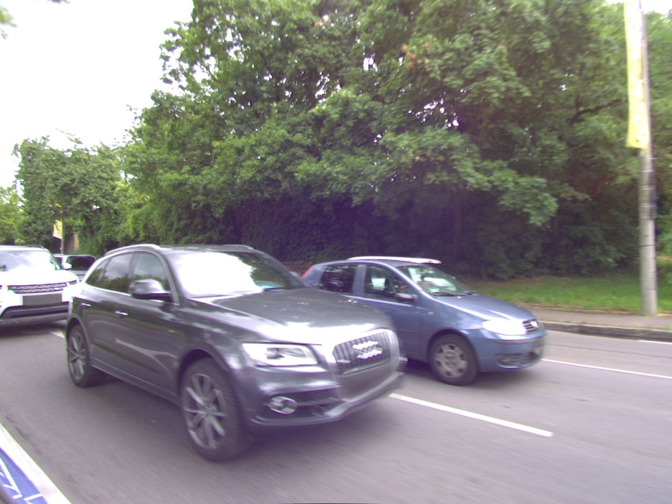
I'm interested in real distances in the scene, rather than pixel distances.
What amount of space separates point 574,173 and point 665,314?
364 inches

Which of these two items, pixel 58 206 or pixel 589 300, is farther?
pixel 58 206

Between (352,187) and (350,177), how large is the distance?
41cm

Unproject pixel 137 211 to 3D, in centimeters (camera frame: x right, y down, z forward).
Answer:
(-1777, -354, 3730)

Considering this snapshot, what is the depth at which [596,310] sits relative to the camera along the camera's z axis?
1087cm

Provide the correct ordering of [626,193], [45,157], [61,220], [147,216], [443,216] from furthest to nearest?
1. [61,220]
2. [45,157]
3. [147,216]
4. [443,216]
5. [626,193]

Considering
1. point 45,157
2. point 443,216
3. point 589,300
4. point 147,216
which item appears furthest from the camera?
point 45,157

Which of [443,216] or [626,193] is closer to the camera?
[626,193]

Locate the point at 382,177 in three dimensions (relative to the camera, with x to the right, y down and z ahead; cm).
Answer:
(137, -214, 1239)

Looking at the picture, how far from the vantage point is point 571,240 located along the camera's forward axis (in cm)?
1663

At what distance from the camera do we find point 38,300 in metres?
8.11

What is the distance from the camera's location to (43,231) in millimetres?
45690

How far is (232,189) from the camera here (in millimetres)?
19052

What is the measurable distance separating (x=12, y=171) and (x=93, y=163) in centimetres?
605

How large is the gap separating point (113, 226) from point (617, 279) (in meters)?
36.8

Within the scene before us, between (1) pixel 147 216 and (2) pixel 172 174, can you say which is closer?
(2) pixel 172 174

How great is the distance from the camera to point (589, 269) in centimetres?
1633

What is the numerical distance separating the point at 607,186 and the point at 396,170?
930 centimetres

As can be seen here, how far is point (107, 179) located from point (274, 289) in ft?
131

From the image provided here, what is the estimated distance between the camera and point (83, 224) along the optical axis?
4173 cm

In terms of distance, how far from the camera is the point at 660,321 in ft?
30.1

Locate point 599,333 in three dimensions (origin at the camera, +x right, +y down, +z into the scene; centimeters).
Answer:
(559, 168, 896)

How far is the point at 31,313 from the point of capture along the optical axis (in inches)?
315
